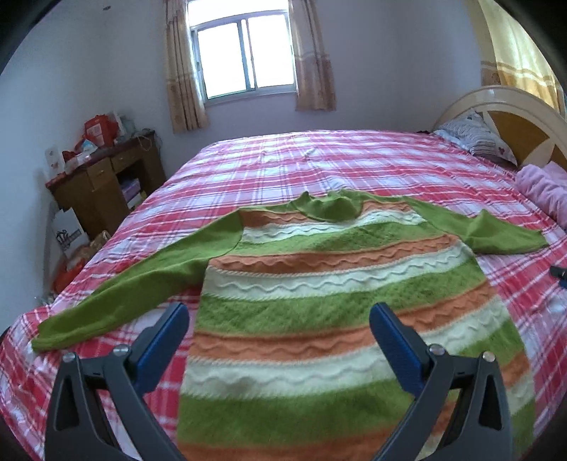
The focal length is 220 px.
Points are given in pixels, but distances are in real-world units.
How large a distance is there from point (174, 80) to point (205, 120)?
1.873ft

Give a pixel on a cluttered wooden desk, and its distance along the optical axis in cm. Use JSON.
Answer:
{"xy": [103, 177], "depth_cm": 115.2}

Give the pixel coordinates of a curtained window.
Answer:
(245, 53)

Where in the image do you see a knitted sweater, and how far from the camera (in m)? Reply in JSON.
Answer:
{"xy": [319, 291], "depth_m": 0.248}

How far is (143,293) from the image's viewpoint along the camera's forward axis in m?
0.250

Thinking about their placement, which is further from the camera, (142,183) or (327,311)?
(142,183)

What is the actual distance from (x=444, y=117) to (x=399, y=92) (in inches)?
24.66

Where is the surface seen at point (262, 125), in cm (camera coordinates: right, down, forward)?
(-14.1, -114.3, 190.6)

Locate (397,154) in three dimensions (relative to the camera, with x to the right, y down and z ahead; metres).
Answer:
(0.468, -0.340, 0.702)

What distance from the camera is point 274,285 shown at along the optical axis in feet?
0.862

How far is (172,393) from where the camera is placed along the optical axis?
0.523 feet

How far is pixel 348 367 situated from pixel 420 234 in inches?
10.15

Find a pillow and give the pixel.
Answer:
(475, 135)

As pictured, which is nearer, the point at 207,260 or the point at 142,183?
the point at 207,260

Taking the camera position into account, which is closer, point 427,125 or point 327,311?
point 327,311

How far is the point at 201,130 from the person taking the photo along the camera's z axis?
6.207ft

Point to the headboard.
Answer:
[514, 117]

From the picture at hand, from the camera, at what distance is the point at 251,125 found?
6.247 ft

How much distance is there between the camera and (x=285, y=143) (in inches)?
37.98

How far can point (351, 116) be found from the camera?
179.2 centimetres

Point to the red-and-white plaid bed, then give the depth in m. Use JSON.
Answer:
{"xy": [284, 160], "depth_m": 0.714}

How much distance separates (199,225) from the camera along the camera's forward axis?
1.335 feet

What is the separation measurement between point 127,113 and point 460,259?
2.770 m
